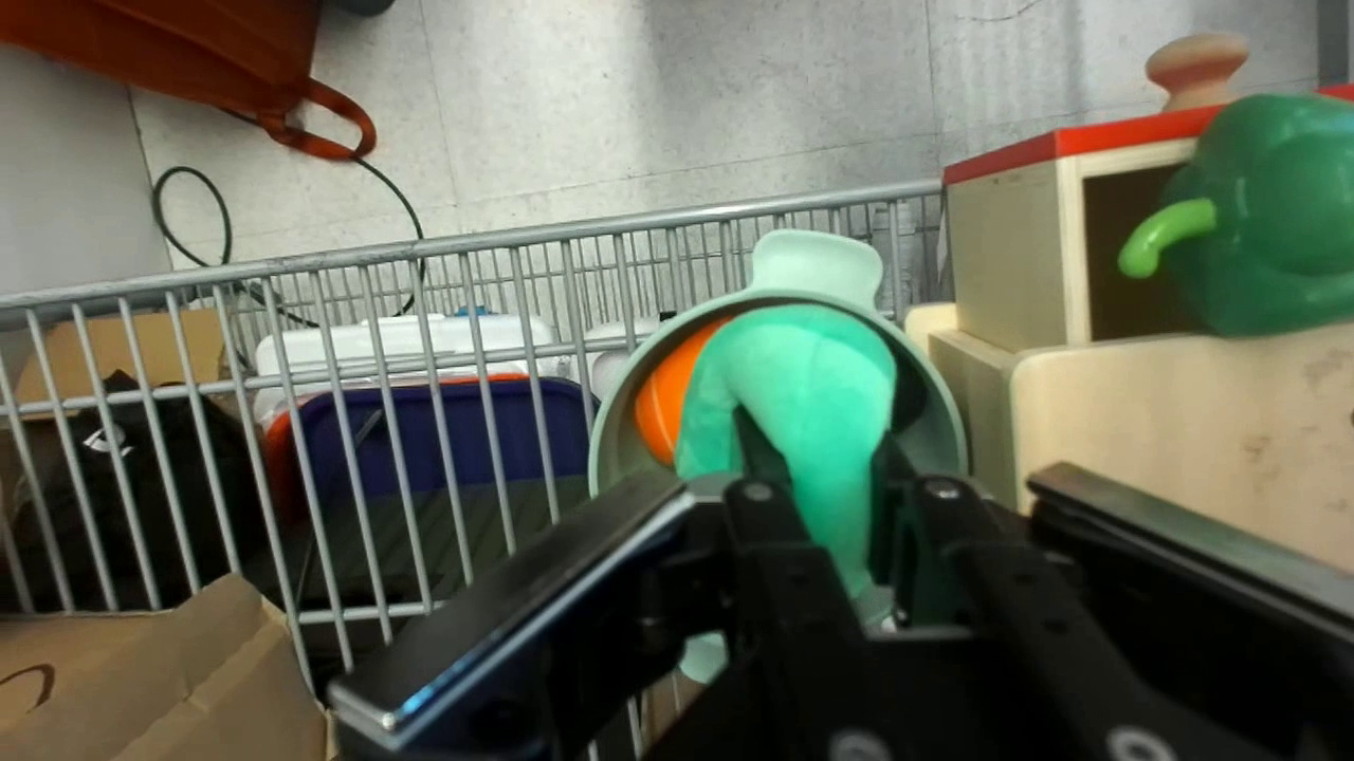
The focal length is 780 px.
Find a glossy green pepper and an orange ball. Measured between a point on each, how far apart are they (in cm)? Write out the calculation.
Glossy green pepper: at (1252, 225), depth ≈ 15.2 cm
Orange ball: at (660, 397), depth ≈ 25.6 cm
Gap across the image ≈ 12.3 cm
Depth gap = 25.6 − 15.2 = 10.4 cm
Straight-line distance = √(gap across the image² + depth gap²) = √(12.3² + 10.4²) = 16.1 cm
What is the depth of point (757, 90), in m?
0.932
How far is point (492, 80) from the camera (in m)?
0.950
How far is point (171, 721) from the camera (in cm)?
26.6
